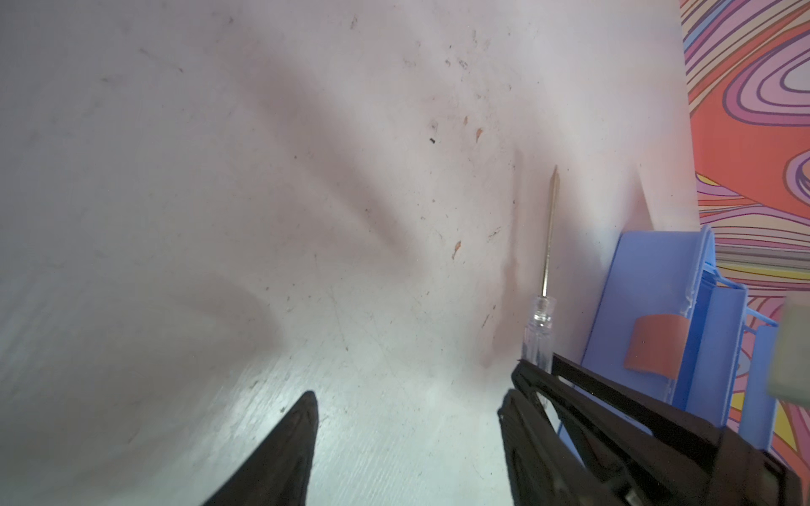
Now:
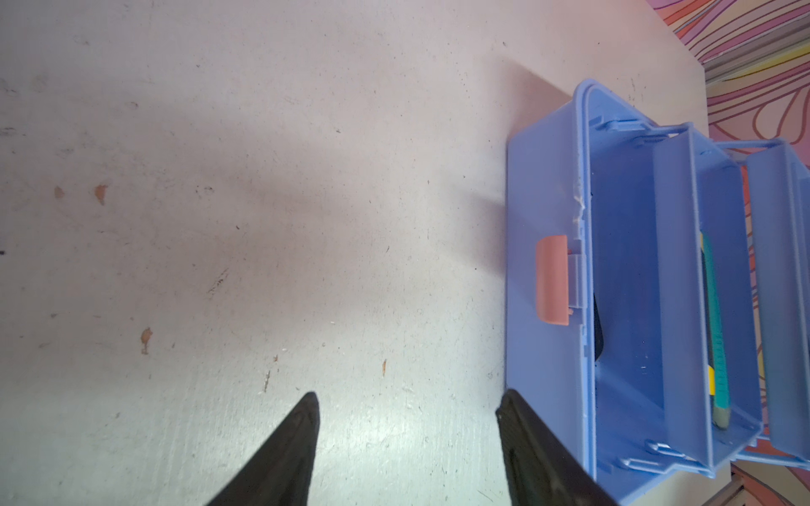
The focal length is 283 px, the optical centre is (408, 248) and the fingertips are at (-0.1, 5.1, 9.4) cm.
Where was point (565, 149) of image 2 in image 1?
[682, 263]
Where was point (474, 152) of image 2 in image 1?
[606, 229]
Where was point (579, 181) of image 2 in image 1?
[692, 288]
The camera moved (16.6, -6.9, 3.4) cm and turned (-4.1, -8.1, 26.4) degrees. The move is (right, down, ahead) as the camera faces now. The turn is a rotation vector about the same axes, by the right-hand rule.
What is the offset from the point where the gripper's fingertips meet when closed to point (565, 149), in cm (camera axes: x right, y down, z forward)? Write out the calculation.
Match in image 1: (682, 263)
Lens distortion: small
Without the rotation = (682, 263) rotated by (4.1, 8.1, -26.4) degrees = (744, 88)
Parallax in x = 744 − 565 = 179 px
Pixels from centre = 744 − 408 = 336 px
Depth = (focal length × move right − pixels from centre × move ahead) / parallax = (283 × 16.6 − 336 × 3.4) / 179 = (4697.8 − 1142.4) / 179 = 3555.4 / 179 = 19.9 cm
Right of the camera ≈ 11.0 cm
Down from the camera ≈ -6.5 cm
From the fingertips = (right, down, depth) − fingertips = (11.0, -6.5, 19.9) − (-0.1, 5.1, 9.4) = (11.1, -11.6, 10.5) cm
Would closing now pinch that exact spot? no
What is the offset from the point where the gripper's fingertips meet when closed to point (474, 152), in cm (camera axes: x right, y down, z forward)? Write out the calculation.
Match in image 1: (606, 229)
Lens distortion: small
Without the rotation = (606, 229) rotated by (4.1, 8.1, -26.4) degrees = (636, 98)
Parallax in x = 636 − 474 = 162 px
Pixels from centre = 636 − 408 = 228 px
Depth = (focal length × move right − pixels from centre × move ahead) / parallax = (283 × 16.6 − 228 × 3.4) / 162 = (4697.8 − 775.2) / 162 = 3922.6 / 162 = 24.2 cm
Right of the camera ≈ 5.6 cm
Down from the camera ≈ -7.6 cm
From the fingertips = (right, down, depth) − fingertips = (5.6, -7.6, 24.2) − (-0.1, 5.1, 9.4) = (5.7, -12.7, 14.8) cm
Would closing now pinch that exact spot? no
